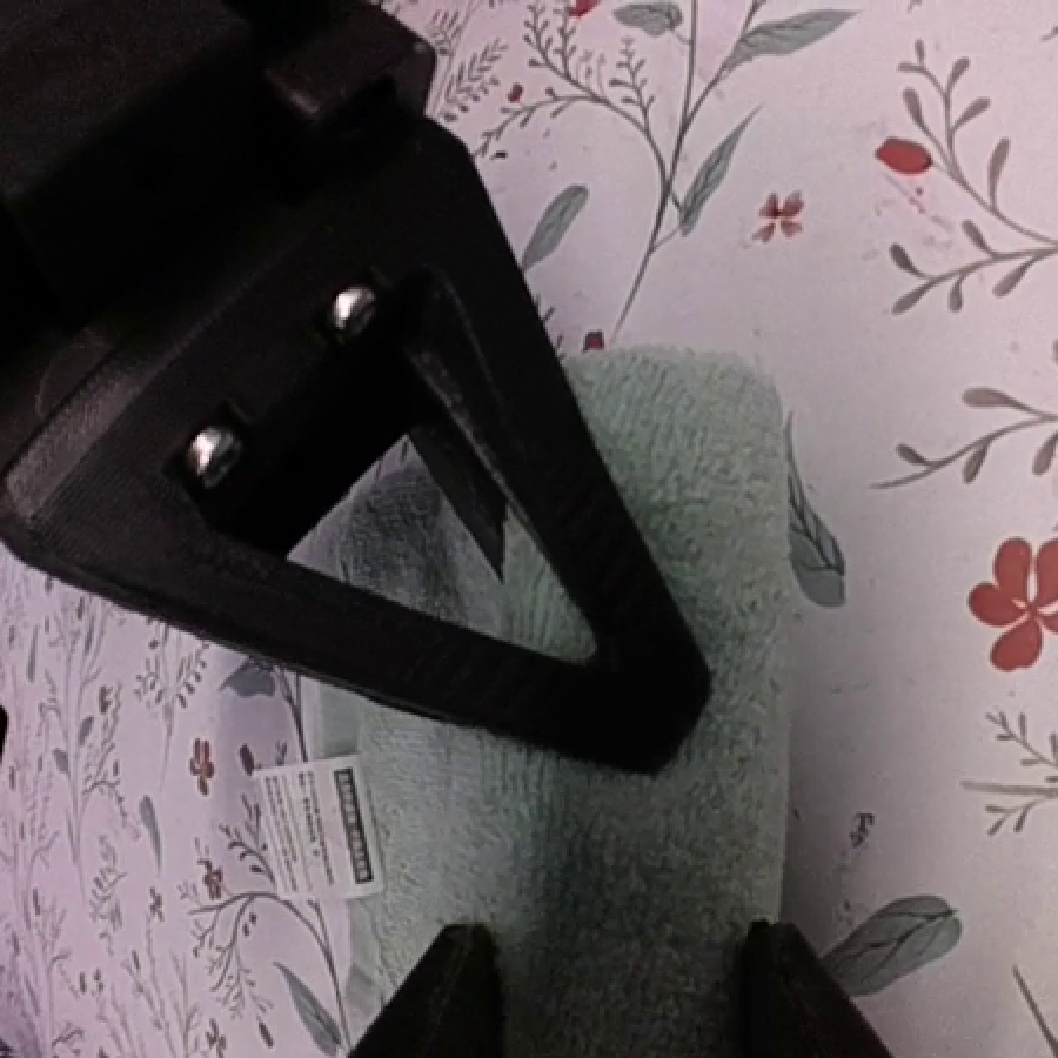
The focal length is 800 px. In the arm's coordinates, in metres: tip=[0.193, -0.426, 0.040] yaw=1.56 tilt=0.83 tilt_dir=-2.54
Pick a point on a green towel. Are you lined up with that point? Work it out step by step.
Green towel: pixel (697, 473)
Where the gripper would land if lowered vertically: (620, 959)
Error right in the image ≈ 0.012 m
Error up in the image ≈ 0.061 m
Image right, in the arm's axes = (cos(yaw), sin(yaw)) = (cos(1.56), sin(1.56)) = (0.011, 1.000)
Image up, in the arm's axes = (-sin(yaw), cos(yaw)) = (-1.000, 0.011)
Move = error right · image right + error up · image up = 0.012 · (0.011, 1.000) + 0.061 · (-1.000, 0.011) = (-0.061, 0.013) m
Target = tip + move = (0.193, -0.426) + (-0.061, 0.013) = (0.132, -0.413) m
Length of the move = √((-0.061)² + 0.013²) = 0.062 m
Lined up (within 0.02 m)? 0.062 ≥ 0.02, so no
